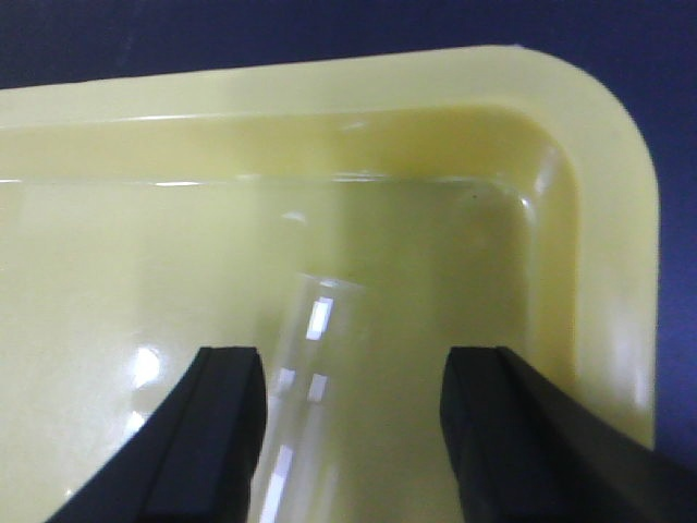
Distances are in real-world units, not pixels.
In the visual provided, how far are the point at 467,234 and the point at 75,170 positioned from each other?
13.4cm

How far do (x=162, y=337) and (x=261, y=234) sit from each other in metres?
0.048

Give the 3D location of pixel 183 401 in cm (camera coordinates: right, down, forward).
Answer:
(-2.8, 2.6, 9.0)

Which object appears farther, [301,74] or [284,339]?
[284,339]

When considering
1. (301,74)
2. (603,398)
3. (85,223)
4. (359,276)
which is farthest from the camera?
(85,223)

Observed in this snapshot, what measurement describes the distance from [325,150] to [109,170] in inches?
3.23

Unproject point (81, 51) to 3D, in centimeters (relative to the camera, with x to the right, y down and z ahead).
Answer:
(-10.1, -7.3, 20.4)

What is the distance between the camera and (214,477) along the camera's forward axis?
74mm

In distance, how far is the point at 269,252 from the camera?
0.165m

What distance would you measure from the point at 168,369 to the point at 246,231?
51 millimetres

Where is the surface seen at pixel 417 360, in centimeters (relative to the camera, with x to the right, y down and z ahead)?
(1.8, 3.1, 14.4)

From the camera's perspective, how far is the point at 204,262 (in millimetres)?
174

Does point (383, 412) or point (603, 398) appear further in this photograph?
point (383, 412)

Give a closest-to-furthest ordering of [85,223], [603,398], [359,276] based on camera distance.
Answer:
[603,398] < [359,276] < [85,223]

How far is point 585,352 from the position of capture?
0.101 m

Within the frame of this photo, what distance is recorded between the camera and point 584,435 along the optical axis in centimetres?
7.6

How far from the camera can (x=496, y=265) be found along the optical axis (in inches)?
5.49

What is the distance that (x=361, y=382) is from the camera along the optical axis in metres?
0.149

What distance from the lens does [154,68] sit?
0.193m

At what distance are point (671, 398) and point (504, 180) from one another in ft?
0.219

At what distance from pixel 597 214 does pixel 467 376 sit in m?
0.039

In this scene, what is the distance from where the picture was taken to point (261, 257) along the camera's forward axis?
0.166 m

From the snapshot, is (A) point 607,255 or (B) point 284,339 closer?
(A) point 607,255
